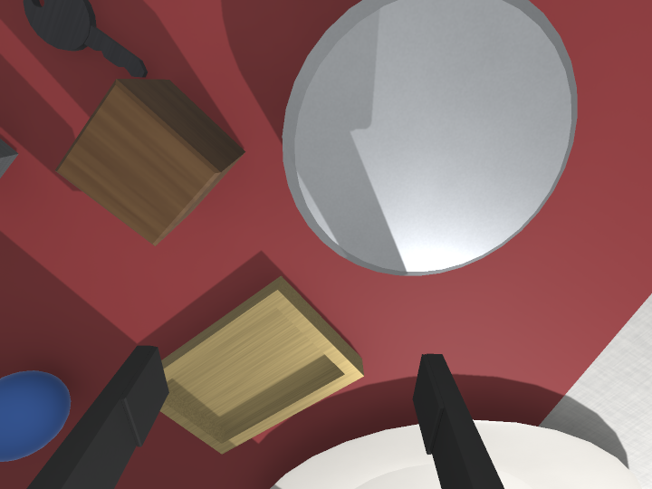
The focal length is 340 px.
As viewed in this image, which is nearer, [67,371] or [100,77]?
[100,77]

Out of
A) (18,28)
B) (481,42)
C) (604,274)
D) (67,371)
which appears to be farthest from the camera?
(67,371)

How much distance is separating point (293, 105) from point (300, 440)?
0.193 metres

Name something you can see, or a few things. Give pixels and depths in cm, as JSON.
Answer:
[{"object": "can", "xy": [428, 130], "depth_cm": 9.4}, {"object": "cube", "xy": [148, 156], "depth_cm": 9.7}, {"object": "tray", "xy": [256, 369], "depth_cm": 17.6}, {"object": "key", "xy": [78, 32], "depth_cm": 11.1}, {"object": "ball", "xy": [31, 412], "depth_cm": 15.6}]

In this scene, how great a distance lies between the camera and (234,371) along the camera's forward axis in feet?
0.580

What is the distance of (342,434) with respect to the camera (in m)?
0.202

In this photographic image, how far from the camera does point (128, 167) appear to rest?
0.324 feet

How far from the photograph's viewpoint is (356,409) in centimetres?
19.3

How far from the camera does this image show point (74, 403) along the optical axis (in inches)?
7.59

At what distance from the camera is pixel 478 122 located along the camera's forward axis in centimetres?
9.3

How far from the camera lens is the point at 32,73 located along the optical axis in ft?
0.394

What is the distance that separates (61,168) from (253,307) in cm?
8.4

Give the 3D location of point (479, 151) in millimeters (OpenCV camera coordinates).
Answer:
(43, -26, 96)

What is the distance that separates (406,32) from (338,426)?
198mm

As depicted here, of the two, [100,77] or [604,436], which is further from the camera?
[604,436]

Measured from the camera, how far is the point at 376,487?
0.218 meters

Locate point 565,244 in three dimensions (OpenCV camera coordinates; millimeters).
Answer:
(104, 0, 147)

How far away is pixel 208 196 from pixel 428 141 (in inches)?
3.51
